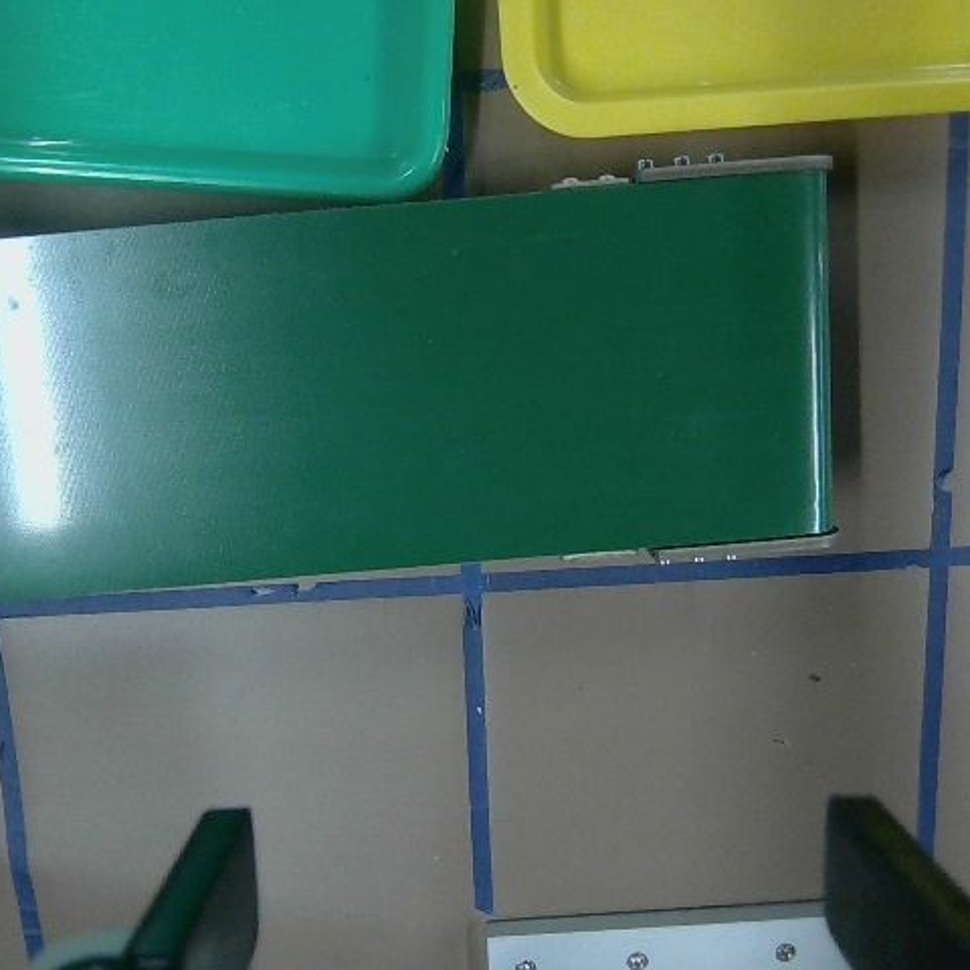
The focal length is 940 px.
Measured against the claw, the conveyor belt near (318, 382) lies left.
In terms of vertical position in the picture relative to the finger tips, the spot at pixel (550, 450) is further up.
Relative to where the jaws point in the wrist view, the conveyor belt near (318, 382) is 7.4 centimetres up.
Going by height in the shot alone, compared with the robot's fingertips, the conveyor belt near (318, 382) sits higher.
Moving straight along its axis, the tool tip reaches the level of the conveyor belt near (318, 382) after 23.3 centimetres.
